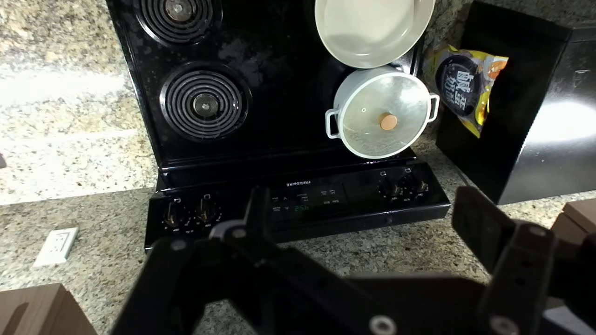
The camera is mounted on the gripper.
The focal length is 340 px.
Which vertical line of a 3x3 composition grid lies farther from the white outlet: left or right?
Right
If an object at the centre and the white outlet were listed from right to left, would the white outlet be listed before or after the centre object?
After
